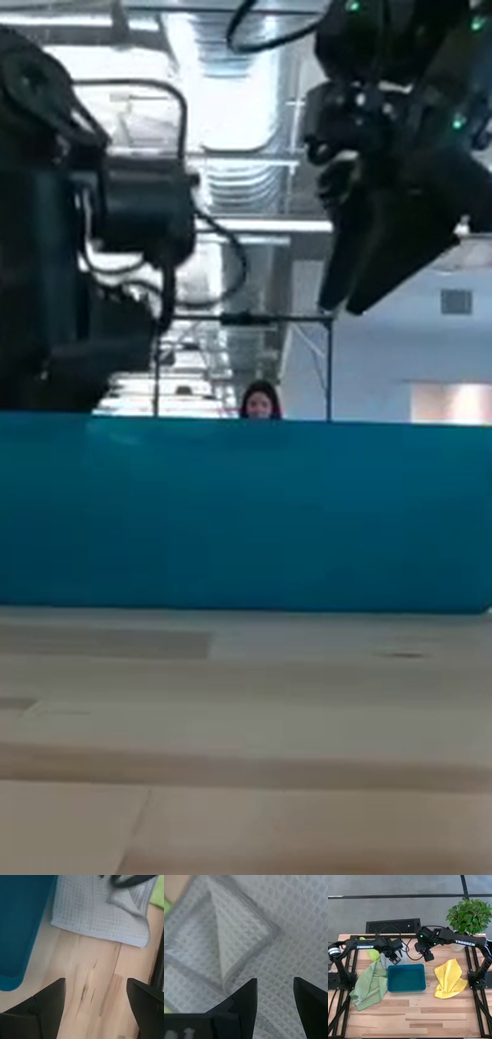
* **the light grey towel @ 305,934 L-R distance from jaws:** Right by 3.1 centimeters.
* **fingers to the light grey towel @ 305,934 forward along the gripper's axis:** 3.9 centimeters.
